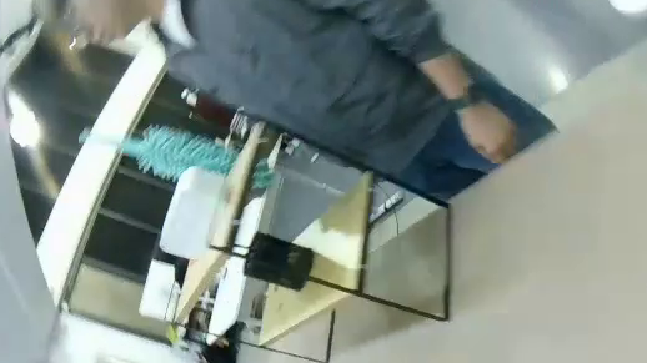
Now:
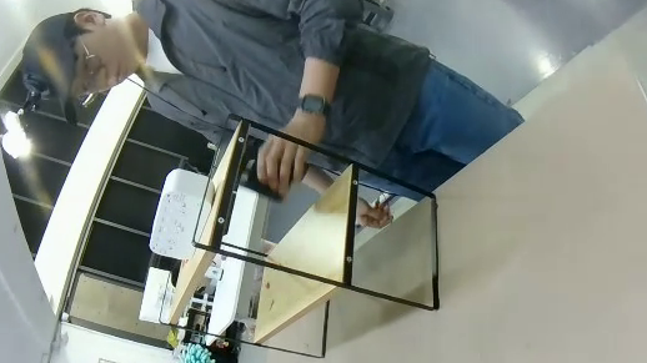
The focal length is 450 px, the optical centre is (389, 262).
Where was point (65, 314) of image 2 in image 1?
[65, 305]
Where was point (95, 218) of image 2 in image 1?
[100, 210]
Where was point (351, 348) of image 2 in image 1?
[357, 354]
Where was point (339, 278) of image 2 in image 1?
[352, 286]
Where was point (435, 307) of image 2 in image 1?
[445, 318]
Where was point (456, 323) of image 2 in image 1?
[465, 335]
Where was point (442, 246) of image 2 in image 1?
[455, 257]
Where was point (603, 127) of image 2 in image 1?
[624, 147]
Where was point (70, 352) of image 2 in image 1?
[69, 343]
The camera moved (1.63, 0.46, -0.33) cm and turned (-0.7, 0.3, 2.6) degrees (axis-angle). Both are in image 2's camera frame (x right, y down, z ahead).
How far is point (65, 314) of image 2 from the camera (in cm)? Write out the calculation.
In image 1: (65, 305)
Lens distortion: too large to triangulate
Estimated depth ≈ 461.9 cm
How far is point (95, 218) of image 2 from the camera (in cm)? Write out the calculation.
In image 1: (100, 210)
Lens distortion: too large to triangulate
Estimated depth ≈ 493.7 cm
